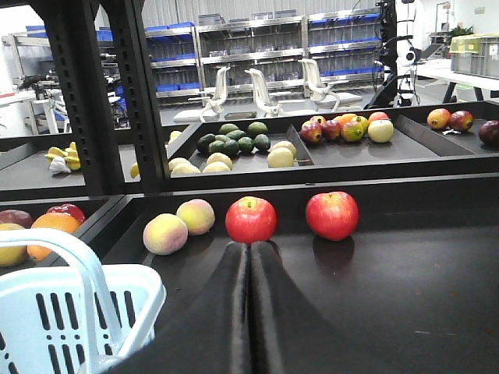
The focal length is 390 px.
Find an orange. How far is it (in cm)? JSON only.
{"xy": [65, 222], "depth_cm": 75.2}
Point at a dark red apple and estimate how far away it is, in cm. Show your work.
Location: (461, 118)
Edges: (451, 115), (471, 126)
Apparent size = sqrt((471 - 451)^2 + (126 - 115)^2) = 23 px
Actual size ≈ 7.5 cm
Distance = focal length * actual size / apparent size = 390 * 7.5 / 23 = 127.2 cm
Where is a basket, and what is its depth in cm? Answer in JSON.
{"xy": [68, 325], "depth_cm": 42.7}
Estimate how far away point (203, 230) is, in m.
0.79
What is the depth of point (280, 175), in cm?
92.8
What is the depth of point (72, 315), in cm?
42.4
